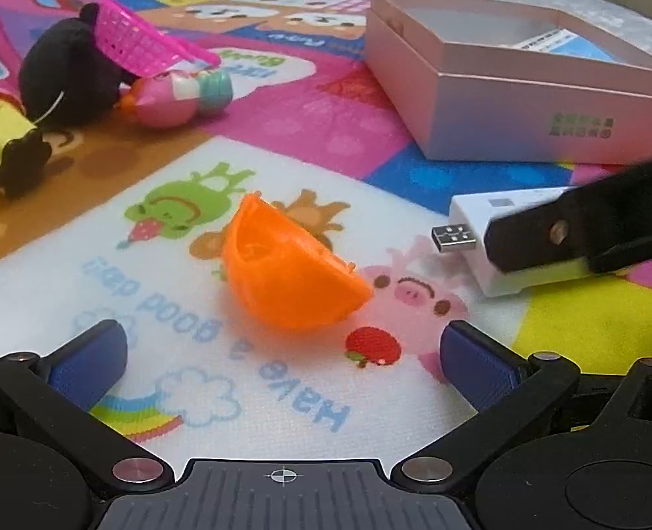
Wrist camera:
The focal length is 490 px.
Distance from camera to point (89, 45): does it exceed 37cm? Write 1 for yes and 0 for no. 0
At which pixel can you see the pink toy basket, and how far away, in centimetres? (143, 37), 25.2cm
